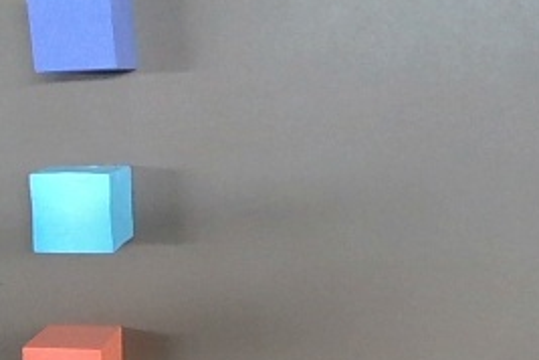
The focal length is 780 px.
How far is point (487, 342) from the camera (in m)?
0.64
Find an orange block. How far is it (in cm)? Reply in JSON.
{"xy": [71, 358], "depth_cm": 59.4}
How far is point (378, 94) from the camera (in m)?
0.60
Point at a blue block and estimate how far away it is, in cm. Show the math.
Location: (79, 23)
Edges: (31, 27), (134, 27)
Apparent size = 134 - 31 = 103 px
Real size ~ 7.3 cm
Distance from the camera = focal length * real size / apparent size = 780 * 7.3 / 103 = 55.3 cm
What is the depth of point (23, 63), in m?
0.61
